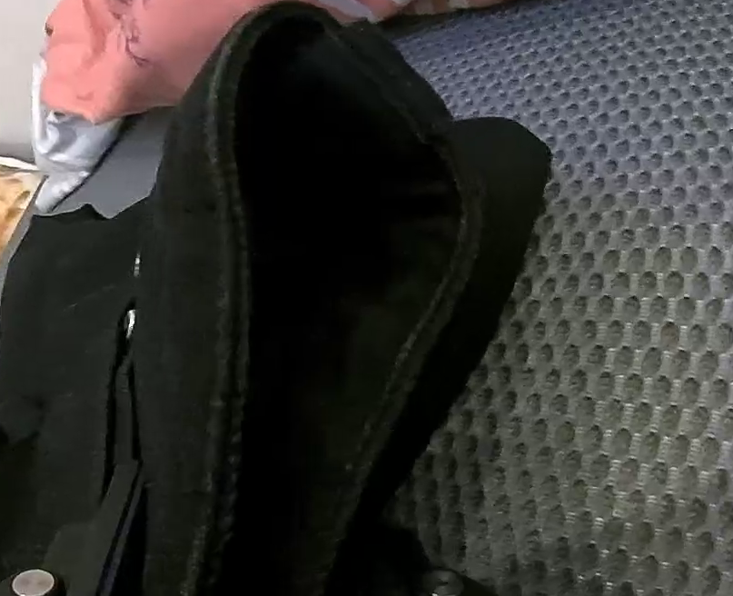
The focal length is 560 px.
Compared with the spot at pixel (x=204, y=433), the spot at pixel (x=542, y=105) is farther from the lens by 7.9 cm.
The photo places the spot at pixel (x=197, y=386) at a depth of 6.7 cm.
The depth of the spot at pixel (x=29, y=308) exceeds that of the spot at pixel (x=583, y=158) by 9.0 cm.
The spot at pixel (x=569, y=401) lies at roughly 10.4 cm from the camera.
As the crow flies, the spot at pixel (x=583, y=158) to the spot at pixel (x=700, y=197) is 3.2 cm.
From the viewpoint of this photo, the spot at pixel (x=700, y=197) is 10.5 cm away.
